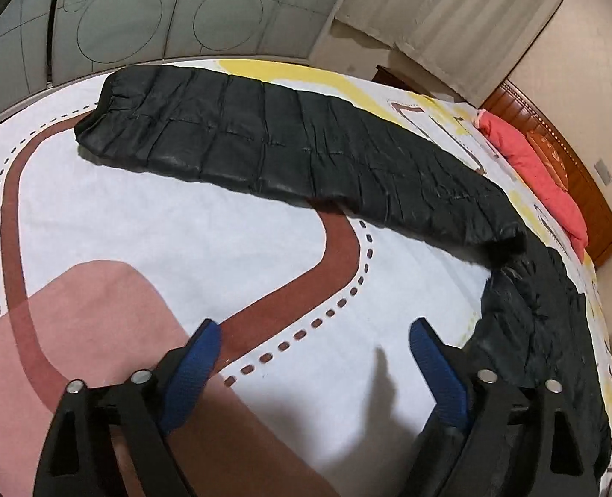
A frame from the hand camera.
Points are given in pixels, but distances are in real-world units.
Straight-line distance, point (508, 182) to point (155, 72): 0.845 m.
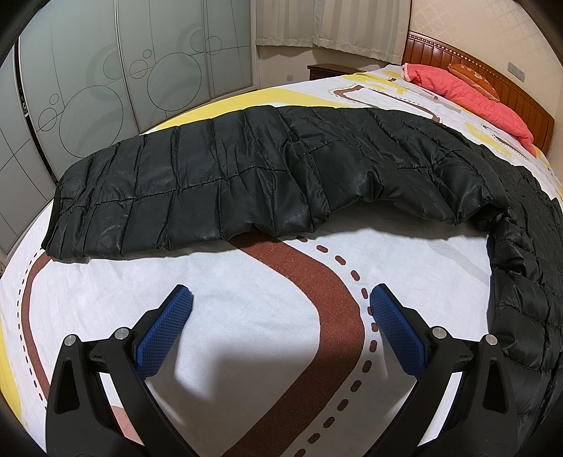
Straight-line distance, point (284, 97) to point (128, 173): 0.279 m.
